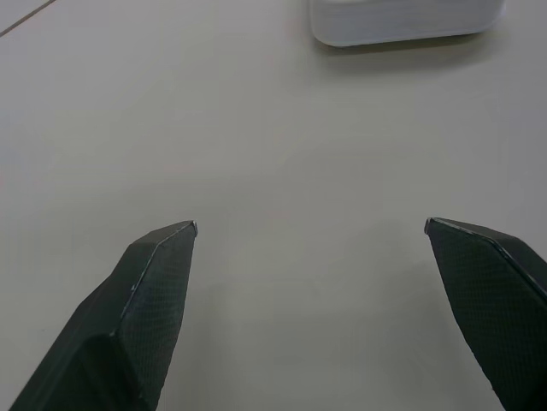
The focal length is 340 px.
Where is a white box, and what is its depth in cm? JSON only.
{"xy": [406, 20], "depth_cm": 14.1}
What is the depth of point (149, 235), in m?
0.084
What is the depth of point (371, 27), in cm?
14.4
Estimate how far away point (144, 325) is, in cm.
6.4
